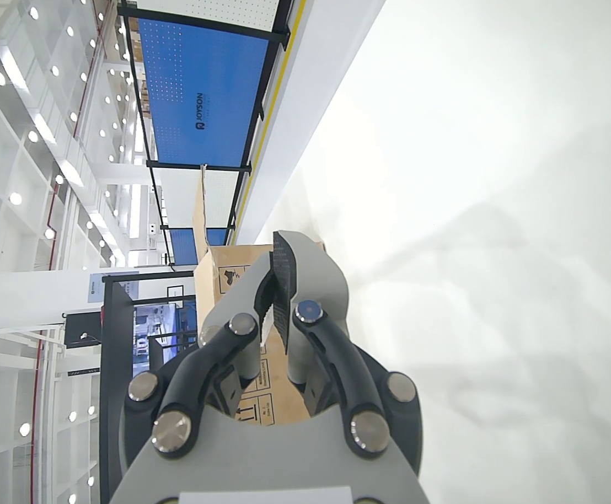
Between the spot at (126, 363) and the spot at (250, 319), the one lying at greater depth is the spot at (126, 363).
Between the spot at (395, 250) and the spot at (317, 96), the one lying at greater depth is the spot at (317, 96).
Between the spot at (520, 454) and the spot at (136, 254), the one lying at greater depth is the spot at (136, 254).
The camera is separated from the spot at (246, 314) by 8.8 cm.
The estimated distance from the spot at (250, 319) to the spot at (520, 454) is 19.7 cm.
